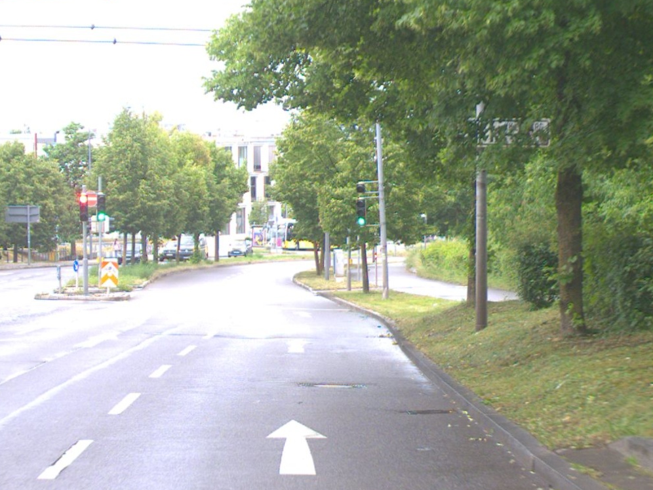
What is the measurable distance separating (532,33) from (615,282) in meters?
6.31

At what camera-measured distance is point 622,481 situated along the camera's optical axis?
1384 cm

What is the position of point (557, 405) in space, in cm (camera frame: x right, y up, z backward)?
(202, -139, -1958)

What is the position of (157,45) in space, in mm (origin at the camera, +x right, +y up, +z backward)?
(-3738, 4382, -49782)

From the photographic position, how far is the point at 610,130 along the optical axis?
2317 centimetres

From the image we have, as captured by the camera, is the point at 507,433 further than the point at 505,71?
No

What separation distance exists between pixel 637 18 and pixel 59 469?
31.2ft

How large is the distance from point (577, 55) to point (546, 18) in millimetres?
501

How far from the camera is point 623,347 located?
2480cm

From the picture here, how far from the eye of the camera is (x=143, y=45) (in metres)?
49.8

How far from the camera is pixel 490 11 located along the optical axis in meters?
22.4

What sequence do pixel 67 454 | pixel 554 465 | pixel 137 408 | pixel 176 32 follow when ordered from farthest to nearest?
pixel 176 32, pixel 137 408, pixel 67 454, pixel 554 465

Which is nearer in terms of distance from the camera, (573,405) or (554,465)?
(554,465)

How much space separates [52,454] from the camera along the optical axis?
1711 cm

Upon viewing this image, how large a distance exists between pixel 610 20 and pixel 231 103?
16635 mm

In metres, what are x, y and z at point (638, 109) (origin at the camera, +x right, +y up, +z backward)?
(3.21, 1.39, -23.15)

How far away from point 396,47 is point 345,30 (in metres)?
1.05

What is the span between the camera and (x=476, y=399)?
22609mm

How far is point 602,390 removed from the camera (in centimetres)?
1953

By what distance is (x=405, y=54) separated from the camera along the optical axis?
2710 centimetres

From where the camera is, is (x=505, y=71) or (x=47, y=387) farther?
(x=47, y=387)

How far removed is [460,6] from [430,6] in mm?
509

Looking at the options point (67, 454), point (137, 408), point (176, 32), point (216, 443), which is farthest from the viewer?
point (176, 32)
